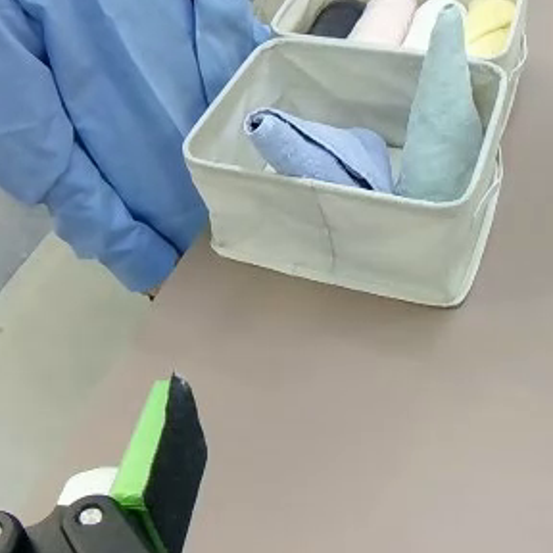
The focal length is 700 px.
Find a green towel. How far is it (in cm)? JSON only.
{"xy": [444, 135], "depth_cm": 65.8}
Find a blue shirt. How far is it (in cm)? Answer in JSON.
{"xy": [77, 58], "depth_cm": 63.4}
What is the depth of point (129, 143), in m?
0.713
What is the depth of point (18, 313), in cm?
183.8
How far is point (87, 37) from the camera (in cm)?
63.8
